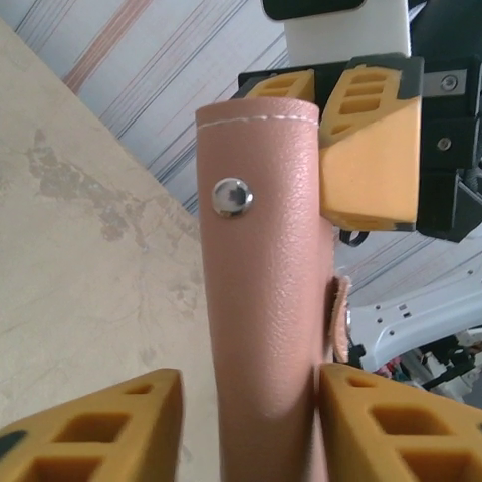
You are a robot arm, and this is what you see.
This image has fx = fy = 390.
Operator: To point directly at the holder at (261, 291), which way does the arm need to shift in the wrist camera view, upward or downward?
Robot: Up.
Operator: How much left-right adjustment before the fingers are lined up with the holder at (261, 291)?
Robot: 3mm right.
